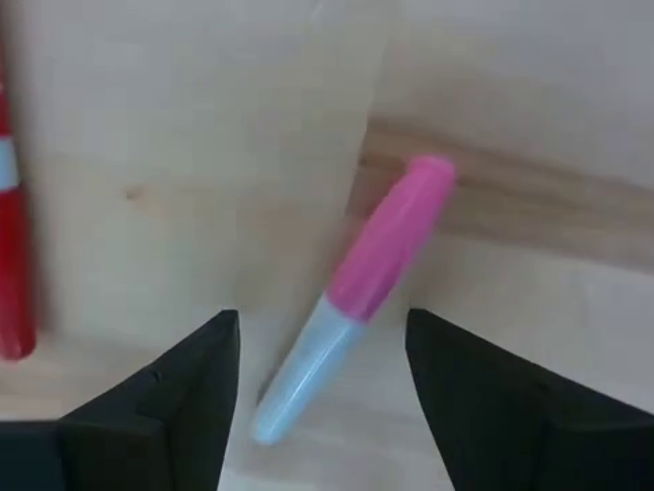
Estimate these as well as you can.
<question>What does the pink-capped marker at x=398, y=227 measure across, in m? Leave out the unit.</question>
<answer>0.012</answer>
